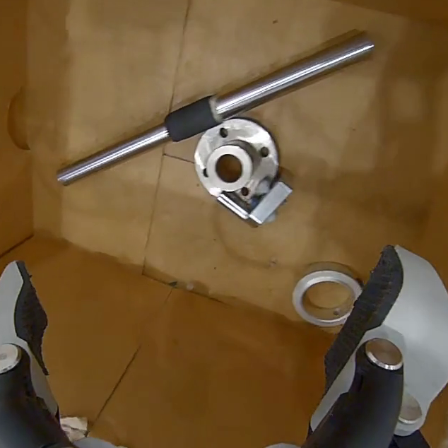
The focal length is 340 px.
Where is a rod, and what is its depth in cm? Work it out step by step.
Pixel: (203, 114)
Edge pixels: (58, 181), (369, 39)
Apparent size = √((369 - 58)² + (181 - 39)²) = 342 px
Real size ≈ 23.6 cm
Distance from the camera = focal length · real size / apparent size = 340 · 23.6 / 342 = 23.5 cm
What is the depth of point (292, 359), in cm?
26.1
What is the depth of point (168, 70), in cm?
22.5
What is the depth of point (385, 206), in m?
0.223
